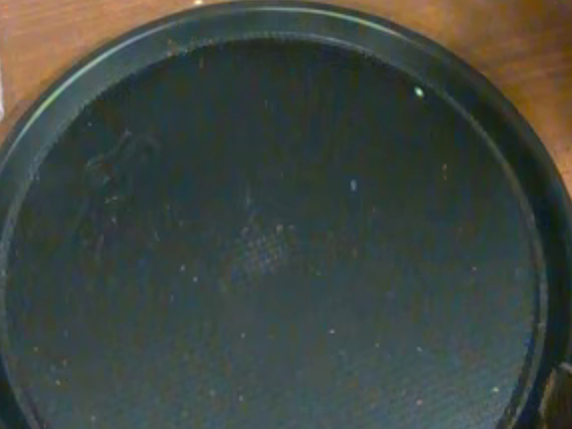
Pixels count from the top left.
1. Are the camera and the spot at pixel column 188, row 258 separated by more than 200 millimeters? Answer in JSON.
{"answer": true}
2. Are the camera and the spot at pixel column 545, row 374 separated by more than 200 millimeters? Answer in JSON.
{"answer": true}
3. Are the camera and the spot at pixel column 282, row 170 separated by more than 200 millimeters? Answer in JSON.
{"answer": true}
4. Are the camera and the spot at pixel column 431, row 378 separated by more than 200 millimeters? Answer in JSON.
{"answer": true}
